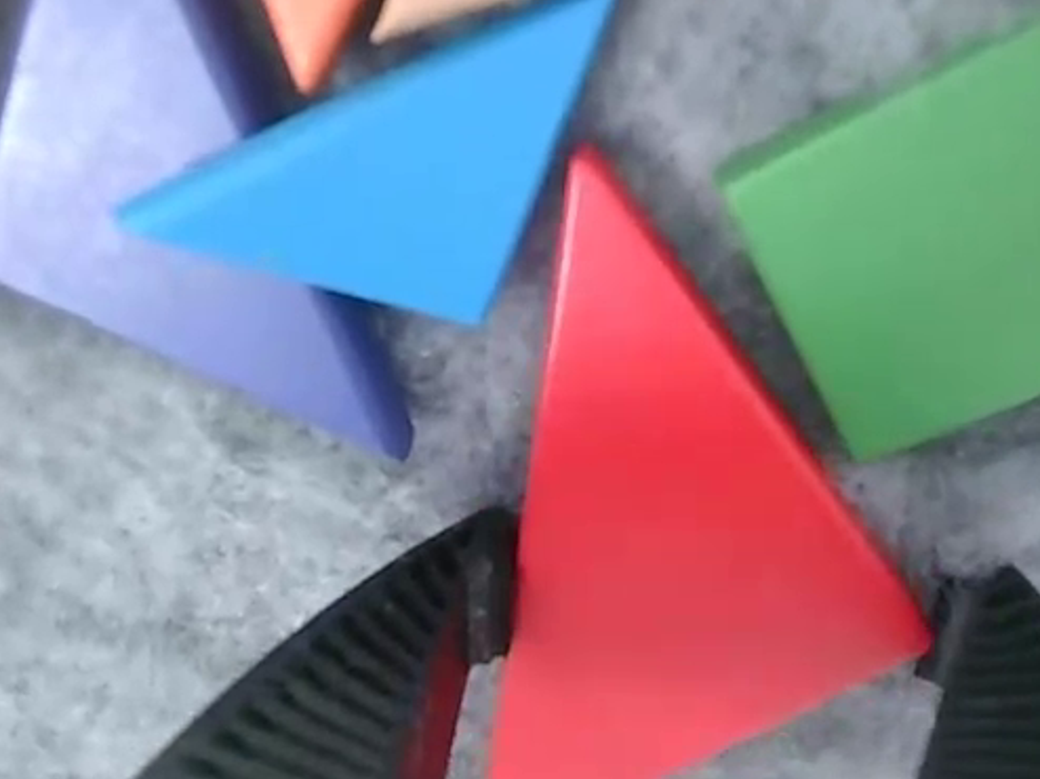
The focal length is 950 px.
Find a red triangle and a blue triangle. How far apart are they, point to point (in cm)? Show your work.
Red triangle: pixel (678, 561), depth ≈ 10.7 cm
Blue triangle: pixel (384, 184), depth ≈ 8.6 cm
Gap in the image plane ≈ 4.7 cm
Depth gap = 10.7 - 8.6 = 2.1 cm
Distance = √(gap in the image plane² + depth gap²) = √(4.7² + 2.1²) = 5.1 cm
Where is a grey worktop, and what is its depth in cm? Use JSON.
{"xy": [81, 582], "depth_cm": 12.1}
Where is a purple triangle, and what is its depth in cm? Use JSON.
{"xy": [76, 152], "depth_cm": 8.9}
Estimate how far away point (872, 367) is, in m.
0.097
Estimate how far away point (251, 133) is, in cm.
8.8
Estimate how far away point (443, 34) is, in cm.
9.1
